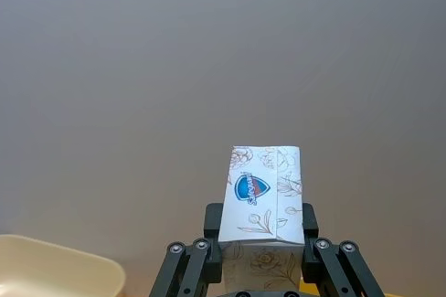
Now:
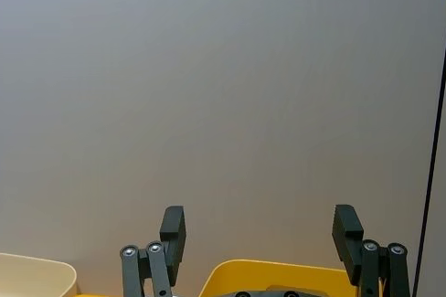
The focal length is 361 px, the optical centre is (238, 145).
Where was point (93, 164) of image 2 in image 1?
[152, 161]
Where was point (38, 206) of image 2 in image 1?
[87, 198]
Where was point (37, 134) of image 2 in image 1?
[91, 123]
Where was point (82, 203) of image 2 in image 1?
[136, 200]
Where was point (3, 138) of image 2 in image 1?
[54, 124]
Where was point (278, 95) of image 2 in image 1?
[375, 103]
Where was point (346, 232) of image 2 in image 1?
on the gripper
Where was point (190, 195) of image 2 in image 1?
hidden
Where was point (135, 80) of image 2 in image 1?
[209, 73]
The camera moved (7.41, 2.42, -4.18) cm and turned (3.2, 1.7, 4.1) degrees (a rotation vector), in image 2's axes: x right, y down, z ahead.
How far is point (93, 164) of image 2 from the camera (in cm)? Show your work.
Same point in image 1: (152, 161)
Lens distortion: small
With the camera's turn undone = (152, 161) rotated by (-3.2, -1.7, -4.1) degrees = (142, 188)
Parallax in x = 142 − 93 = 49 px
Pixels from centre = 142 − 238 = -96 px
Depth = (focal length × move right − pixels from centre × move ahead) ÷ parallax = (361 × 7.41 − (-96) × (-4.18)) ÷ 49 = (2675.01 − 401.28) ÷ 49 = 2273.73 ÷ 49 = 46.4 cm
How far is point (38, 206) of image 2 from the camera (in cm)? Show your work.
Same point in image 1: (87, 198)
Lens distortion: small
With the camera's turn undone = (87, 198) rotated by (-3.2, -1.7, -4.1) degrees = (78, 231)
Parallax in x = 78 − 38 = 40 px
Pixels from centre = 78 − 238 = -160 px
Depth = (focal length × move right − pixels from centre × move ahead) ÷ parallax = (361 × 7.41 − (-160) × (-4.18)) ÷ 40 = (2675.01 − 668.8) ÷ 40 = 2006.21 ÷ 40 = 50.2 cm
